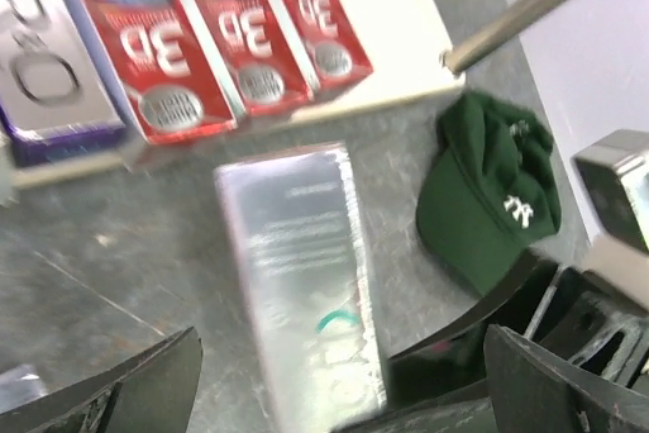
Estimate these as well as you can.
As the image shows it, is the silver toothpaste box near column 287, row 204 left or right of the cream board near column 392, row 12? Left.
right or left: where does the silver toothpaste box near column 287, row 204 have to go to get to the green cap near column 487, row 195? Right.
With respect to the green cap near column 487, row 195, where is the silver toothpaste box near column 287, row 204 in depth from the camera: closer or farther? Closer.
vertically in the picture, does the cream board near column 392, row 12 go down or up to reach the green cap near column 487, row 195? Down.
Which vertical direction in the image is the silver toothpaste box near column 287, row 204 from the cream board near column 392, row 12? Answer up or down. Down.
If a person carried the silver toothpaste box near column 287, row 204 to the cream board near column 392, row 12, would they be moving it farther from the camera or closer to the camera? Farther.
